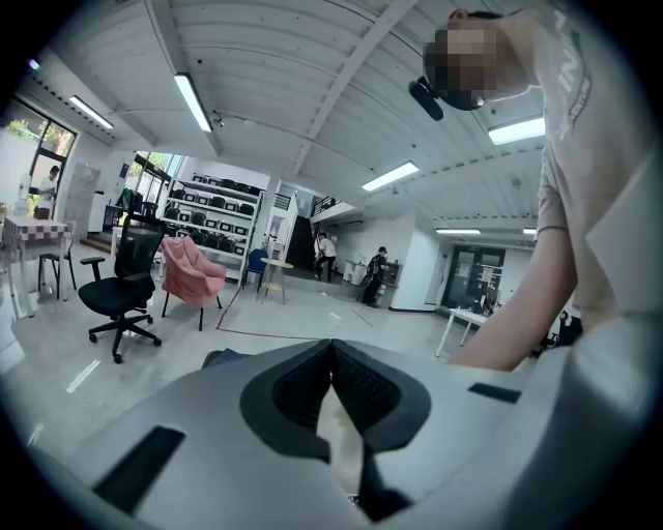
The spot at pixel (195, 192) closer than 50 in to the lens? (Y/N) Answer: N
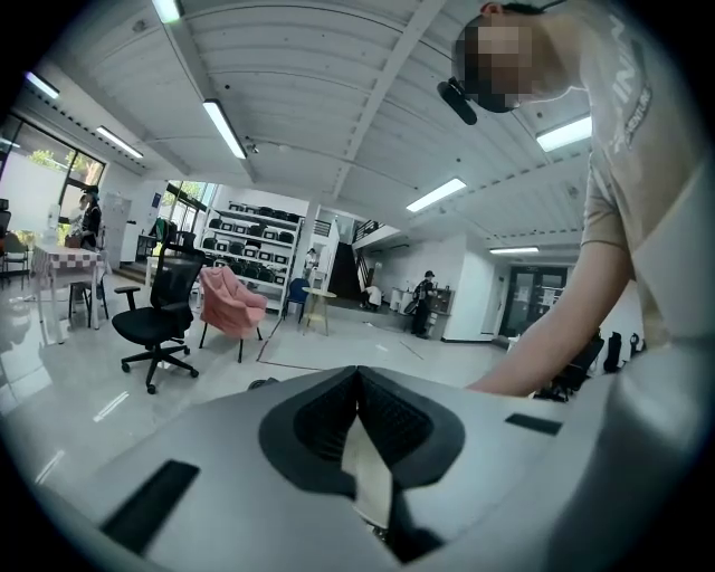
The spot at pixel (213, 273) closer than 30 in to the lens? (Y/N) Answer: N
